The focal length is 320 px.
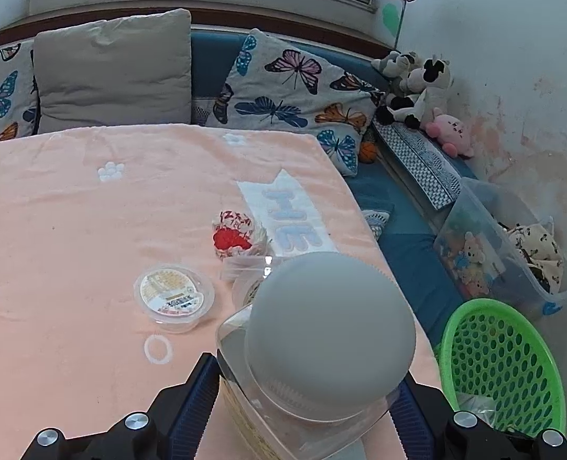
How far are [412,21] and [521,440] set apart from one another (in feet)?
5.980

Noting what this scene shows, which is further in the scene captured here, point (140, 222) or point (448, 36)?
point (448, 36)

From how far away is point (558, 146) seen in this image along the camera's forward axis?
738mm

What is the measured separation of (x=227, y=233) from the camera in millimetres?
312

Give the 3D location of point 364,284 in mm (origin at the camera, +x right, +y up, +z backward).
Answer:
(25, -16, -96)

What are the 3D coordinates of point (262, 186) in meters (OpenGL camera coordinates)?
(-0.030, 0.063, -0.456)

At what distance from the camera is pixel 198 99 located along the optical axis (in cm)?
114.3

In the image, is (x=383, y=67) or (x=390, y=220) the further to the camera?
(x=383, y=67)

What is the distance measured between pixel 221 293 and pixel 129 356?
0.363 feet

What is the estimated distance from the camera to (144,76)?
946 mm

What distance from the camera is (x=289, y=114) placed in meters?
1.136

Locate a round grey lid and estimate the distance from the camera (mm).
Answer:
(330,334), 85 mm

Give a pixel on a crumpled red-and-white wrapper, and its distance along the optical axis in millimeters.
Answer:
(239, 235), 312 millimeters

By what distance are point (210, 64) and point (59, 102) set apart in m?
0.578

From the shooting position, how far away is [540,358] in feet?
1.177

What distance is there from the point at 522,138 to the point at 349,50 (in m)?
0.958

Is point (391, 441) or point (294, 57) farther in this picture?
point (294, 57)

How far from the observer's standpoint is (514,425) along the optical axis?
350mm

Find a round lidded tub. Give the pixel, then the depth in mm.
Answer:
(174, 293), 260 mm

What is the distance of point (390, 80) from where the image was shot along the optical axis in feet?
4.234

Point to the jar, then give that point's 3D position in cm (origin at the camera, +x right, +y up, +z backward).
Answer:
(299, 392), at (0.4, -4.3, -7.9)
